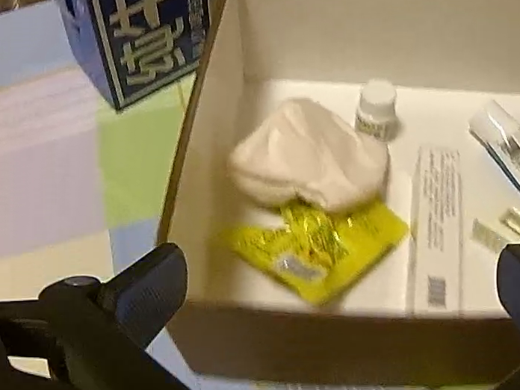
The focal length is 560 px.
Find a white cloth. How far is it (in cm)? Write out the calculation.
Pixel: (304, 152)
Edges: (252, 132), (368, 200)
Size in pixels = sqrt((368 - 252)^2 + (200 - 132)^2) = 134 px
Physical size: about 8.2 cm
Distance from the camera = focal length * physical size / size in pixels = 560 * 8.2 / 134 = 34.3 cm
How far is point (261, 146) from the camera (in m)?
0.333
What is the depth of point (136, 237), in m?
0.345
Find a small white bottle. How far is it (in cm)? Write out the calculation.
Pixel: (375, 109)
Edges: (372, 136), (384, 81)
Size in pixels = sqrt((384 - 372)^2 + (136 - 81)^2) = 56 px
Physical size: about 3.9 cm
Distance from the camera = focal length * physical size / size in pixels = 560 * 3.9 / 56 = 39.0 cm
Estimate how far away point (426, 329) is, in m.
0.211
